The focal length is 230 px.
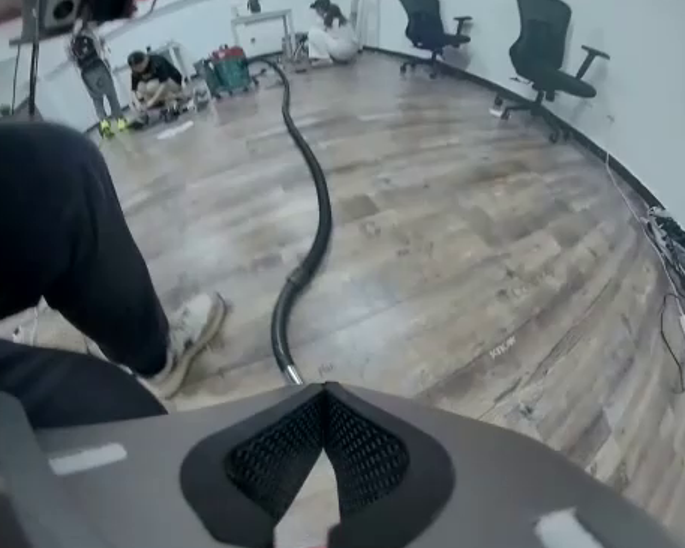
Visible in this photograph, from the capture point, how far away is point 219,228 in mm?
690

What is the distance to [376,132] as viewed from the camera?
3.331ft

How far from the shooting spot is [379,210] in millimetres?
707

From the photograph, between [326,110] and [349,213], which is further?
[326,110]

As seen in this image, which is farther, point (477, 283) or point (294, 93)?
point (294, 93)

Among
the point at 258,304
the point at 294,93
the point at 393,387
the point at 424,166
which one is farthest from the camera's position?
the point at 294,93

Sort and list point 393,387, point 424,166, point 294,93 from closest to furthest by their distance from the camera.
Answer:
point 393,387
point 424,166
point 294,93

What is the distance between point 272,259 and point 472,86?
8.829ft

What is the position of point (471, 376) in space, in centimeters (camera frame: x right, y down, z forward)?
(28.0, 22.0, 43.4)

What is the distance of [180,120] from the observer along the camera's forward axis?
1436 mm

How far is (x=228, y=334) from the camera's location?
49.8cm

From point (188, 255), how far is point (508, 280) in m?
0.959

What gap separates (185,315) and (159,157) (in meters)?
1.256

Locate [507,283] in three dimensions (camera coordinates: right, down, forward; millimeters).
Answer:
(452, 26, 554)

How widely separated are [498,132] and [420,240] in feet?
3.717

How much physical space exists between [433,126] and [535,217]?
73.7cm

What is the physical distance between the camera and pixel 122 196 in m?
0.864

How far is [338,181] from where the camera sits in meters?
0.792

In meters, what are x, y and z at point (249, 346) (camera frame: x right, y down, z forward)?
(-0.213, 0.168, 0.484)

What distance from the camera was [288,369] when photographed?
445 millimetres

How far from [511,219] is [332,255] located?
640 millimetres

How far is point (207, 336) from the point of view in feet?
1.556

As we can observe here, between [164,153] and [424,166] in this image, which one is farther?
[164,153]
